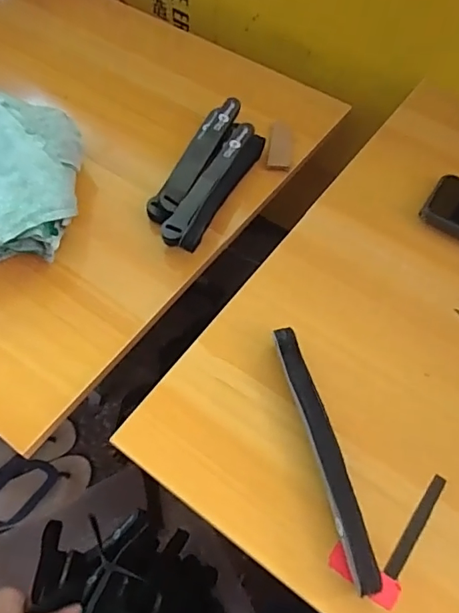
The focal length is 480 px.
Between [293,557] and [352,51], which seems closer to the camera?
[293,557]

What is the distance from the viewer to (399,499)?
364mm

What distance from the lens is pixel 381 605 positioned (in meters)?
0.33

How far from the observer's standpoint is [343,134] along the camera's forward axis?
33.22 inches

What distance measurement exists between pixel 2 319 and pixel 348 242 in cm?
36.2

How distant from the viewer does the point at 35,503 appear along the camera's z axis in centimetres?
82.6

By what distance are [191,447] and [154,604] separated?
0.32 meters

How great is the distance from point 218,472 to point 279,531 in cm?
6.4

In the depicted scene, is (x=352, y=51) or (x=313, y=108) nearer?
(x=313, y=108)

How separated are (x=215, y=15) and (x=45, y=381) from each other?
64.6cm

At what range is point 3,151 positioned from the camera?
509 millimetres

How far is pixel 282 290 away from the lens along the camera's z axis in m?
0.46

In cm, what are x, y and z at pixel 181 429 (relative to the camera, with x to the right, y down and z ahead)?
(-4.0, 10.2, 40.1)

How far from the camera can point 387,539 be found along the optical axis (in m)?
0.35

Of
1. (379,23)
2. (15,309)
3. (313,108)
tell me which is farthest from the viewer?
(379,23)

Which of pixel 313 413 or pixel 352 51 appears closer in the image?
pixel 313 413

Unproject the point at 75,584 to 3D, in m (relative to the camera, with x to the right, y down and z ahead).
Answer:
(-0.186, 0.336, 0.585)

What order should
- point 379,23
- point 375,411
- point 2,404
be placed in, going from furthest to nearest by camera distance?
point 379,23
point 2,404
point 375,411

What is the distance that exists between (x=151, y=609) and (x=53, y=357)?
13.57 inches

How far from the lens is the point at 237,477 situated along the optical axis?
1.276 ft

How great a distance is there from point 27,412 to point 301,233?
0.31m

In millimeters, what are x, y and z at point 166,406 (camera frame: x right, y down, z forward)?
(-53, 84, 406)

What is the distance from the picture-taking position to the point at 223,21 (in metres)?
0.78
